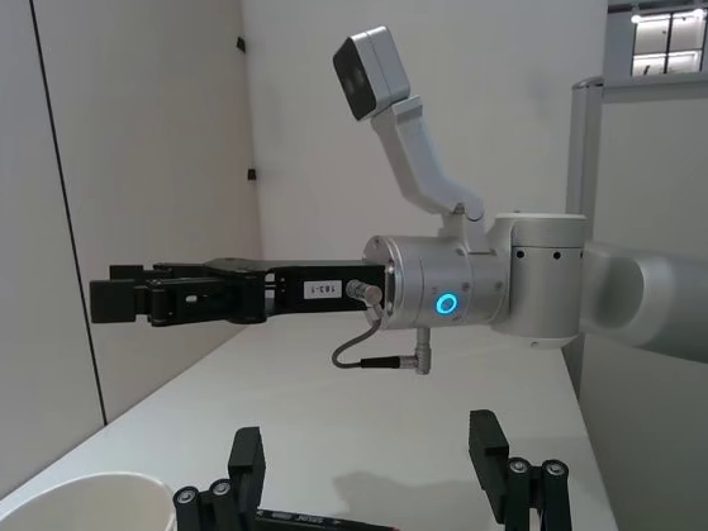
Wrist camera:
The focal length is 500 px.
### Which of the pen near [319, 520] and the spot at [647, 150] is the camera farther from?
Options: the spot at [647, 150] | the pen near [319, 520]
the spot at [647, 150]

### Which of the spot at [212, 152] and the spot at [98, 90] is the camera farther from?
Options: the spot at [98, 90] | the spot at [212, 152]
the spot at [212, 152]

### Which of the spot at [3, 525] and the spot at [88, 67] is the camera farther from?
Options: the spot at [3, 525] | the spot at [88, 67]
the spot at [88, 67]

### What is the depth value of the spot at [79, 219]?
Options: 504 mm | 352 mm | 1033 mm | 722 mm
504 mm

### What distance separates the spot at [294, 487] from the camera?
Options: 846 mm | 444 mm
444 mm

